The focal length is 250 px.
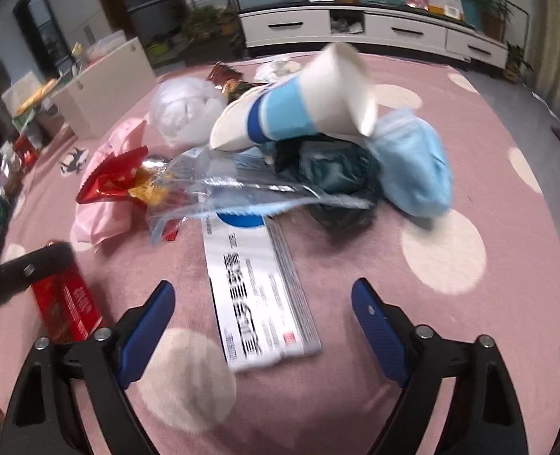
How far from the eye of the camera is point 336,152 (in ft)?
0.401

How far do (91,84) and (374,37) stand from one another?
1.710m

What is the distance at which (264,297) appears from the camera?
125 mm

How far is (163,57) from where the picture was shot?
2.114m

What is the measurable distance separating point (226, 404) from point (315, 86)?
0.570ft

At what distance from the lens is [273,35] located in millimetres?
1333

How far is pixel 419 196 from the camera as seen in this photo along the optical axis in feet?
0.439

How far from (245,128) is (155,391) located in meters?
0.172

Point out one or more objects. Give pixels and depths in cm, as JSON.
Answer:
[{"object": "carton", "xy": [69, 304], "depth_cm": 10.8}, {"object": "blue face mask", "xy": [417, 164], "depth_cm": 12.4}, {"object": "cup", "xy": [309, 100], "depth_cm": 10.3}, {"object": "dark green bag", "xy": [329, 172], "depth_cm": 12.0}, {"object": "long flat white box", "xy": [261, 292], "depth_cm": 12.7}]

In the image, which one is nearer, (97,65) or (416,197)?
(416,197)

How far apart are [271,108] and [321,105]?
2.6 cm

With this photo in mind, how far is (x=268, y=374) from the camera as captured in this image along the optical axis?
0.122 metres

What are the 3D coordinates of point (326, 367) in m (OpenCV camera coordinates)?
(0.027, 0.078, 0.120)

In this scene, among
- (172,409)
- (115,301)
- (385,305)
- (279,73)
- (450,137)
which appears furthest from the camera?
(279,73)

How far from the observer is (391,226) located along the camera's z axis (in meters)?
0.162

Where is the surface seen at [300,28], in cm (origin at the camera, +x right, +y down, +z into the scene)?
(15.9, -133.5, 126.2)

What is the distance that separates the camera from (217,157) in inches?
5.51

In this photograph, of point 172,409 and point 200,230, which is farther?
point 200,230
